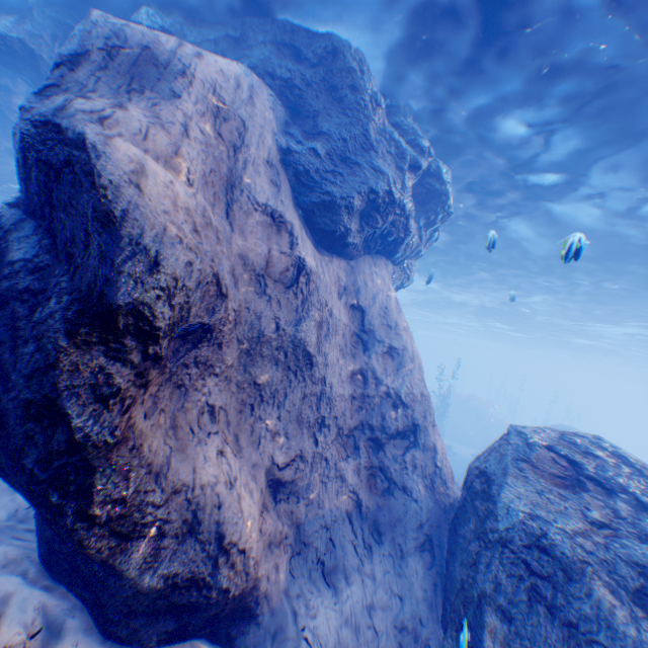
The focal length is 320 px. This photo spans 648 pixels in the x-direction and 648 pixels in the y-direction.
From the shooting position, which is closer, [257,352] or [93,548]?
[93,548]

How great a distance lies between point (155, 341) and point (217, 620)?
3.31 metres

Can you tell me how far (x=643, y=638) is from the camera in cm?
358

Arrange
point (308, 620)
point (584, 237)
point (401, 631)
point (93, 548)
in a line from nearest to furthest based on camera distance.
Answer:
point (93, 548) < point (308, 620) < point (401, 631) < point (584, 237)

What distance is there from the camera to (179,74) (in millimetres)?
4438

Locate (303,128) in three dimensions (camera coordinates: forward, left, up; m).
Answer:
(7.38, 0.47, 4.46)

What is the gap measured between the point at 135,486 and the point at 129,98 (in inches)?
170

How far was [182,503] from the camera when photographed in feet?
10.9

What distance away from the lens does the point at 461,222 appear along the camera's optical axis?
14352 millimetres

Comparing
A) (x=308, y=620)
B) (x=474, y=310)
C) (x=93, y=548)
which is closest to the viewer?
(x=93, y=548)

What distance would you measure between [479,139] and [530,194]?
3398 millimetres

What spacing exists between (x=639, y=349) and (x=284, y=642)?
39.9 metres

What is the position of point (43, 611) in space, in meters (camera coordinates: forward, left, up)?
(2.81, 2.44, -2.49)

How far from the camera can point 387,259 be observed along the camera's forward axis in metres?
9.33

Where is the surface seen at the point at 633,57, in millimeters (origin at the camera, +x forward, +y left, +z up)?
(6098, -5821, 5021)

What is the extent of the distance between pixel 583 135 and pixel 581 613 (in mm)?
9835

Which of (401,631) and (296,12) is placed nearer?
(401,631)

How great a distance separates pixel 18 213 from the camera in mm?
3537

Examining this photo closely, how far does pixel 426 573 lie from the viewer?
19.5 feet

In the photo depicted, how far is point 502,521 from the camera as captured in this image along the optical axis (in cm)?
443

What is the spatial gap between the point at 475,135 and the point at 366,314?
20.1 ft

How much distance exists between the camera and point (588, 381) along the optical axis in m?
76.4
